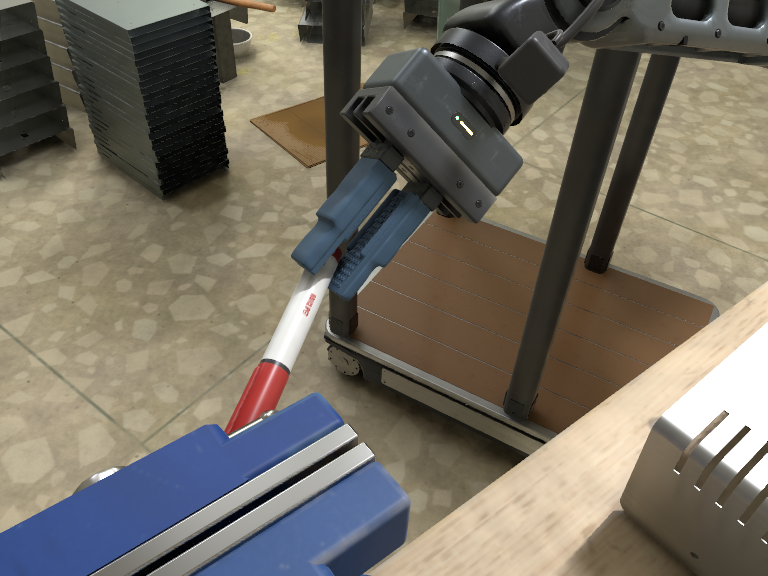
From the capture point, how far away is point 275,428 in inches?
8.59

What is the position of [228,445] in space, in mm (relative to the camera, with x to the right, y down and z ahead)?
(-49, 50, 213)

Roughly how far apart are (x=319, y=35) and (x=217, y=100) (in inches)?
44.20

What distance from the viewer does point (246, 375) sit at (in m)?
1.545

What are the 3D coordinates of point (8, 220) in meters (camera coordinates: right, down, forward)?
(-1.077, -0.194, 1.929)

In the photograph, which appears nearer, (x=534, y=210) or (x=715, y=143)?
(x=534, y=210)

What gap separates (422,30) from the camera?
3.050 metres

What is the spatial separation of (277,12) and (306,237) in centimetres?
305.5

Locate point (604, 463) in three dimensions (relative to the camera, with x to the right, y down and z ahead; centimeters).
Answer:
(11.8, 9.4, 35.9)

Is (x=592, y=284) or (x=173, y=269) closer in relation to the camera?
(x=592, y=284)

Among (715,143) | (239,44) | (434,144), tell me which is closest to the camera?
(434,144)

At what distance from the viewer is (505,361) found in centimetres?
141.9

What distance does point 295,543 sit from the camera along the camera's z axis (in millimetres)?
190

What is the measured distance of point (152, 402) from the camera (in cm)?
147.9

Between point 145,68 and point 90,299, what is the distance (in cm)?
61.9

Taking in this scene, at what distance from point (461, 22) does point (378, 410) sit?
1173 mm

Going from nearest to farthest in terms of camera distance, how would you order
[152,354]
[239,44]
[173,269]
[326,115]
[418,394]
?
[326,115]
[418,394]
[152,354]
[173,269]
[239,44]

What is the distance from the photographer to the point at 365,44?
289.1 centimetres

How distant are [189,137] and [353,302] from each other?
36.42 inches

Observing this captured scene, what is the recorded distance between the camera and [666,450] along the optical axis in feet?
0.938

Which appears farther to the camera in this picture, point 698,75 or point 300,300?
point 698,75

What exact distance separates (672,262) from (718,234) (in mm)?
227

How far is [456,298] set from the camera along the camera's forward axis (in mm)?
1555
